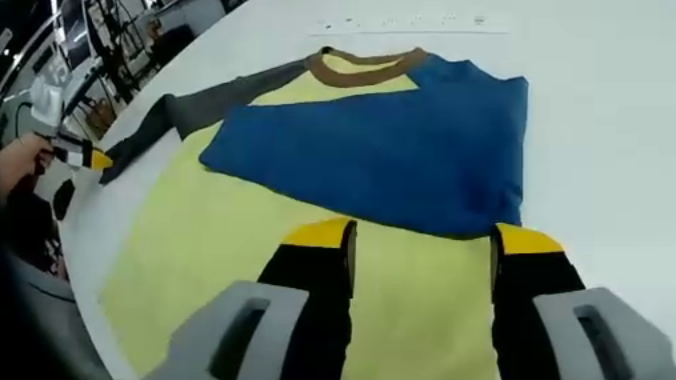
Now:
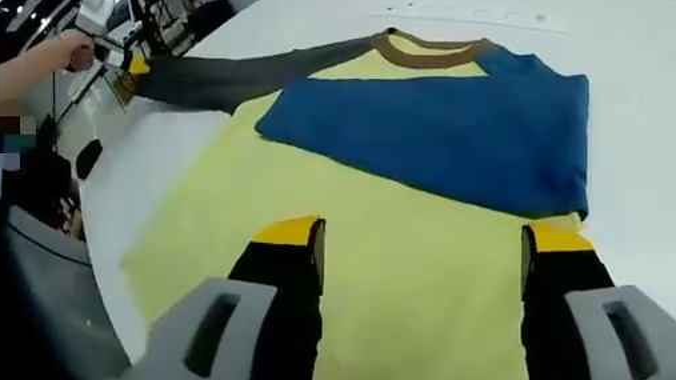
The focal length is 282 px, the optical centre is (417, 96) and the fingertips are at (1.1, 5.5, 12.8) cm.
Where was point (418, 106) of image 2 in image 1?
[349, 126]
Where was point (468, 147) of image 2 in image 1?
[394, 166]
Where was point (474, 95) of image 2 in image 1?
[404, 110]
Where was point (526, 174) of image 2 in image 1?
[455, 190]
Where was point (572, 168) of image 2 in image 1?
[504, 182]
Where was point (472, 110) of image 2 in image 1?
[399, 126]
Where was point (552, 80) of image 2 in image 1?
[487, 86]
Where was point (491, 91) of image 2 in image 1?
[421, 104]
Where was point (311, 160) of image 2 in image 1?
[249, 190]
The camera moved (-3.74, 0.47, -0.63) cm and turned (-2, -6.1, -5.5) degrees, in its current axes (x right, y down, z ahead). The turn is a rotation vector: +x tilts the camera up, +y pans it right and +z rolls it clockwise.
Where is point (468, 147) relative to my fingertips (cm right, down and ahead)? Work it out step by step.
Match in image 1: (394, 166)
Lens distortion: small
Without the rotation = (394, 166) rotated by (2, 6.1, 5.5) degrees = (418, 154)
Parallax in x = 418 - 468 = -50 px
Pixels from centre = 418 - 417 = 1 px
Depth = (focal length × move right - pixels from centre × move ahead) / parallax = (282 × (-3.74) - 1 × (-0.63)) / (-50) = (-1054.68 - (-0.63)) / (-50) = -1054.05 / (-50) = 21.1 cm
Right of the camera = (x - centre x) × depth / focal length = (468 - 417) × 21.1 / 282 = 3.8 cm
Down from the camera = (y - centre y) × depth / focal length = (147 - 96) × 21.1 / 282 = 3.8 cm
Offset = (right, down, depth) - fingertips = (3.8, 3.8, 21.1) - (1.1, 5.5, 12.8) = (2.7, -1.7, 8.3) cm
Between the fingers? no
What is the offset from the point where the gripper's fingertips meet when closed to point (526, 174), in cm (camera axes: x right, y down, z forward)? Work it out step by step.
Match in image 1: (455, 190)
Lens distortion: too large to triangulate
Depth by eye ≈ 17.6 cm
Right of the camera ≈ 7.4 cm
Down from the camera ≈ 5.2 cm
Offset = (right, down, depth) - fingertips = (7.4, 5.2, 17.6) - (1.1, 5.5, 12.8) = (6.3, -0.3, 4.8) cm
Between the fingers? no
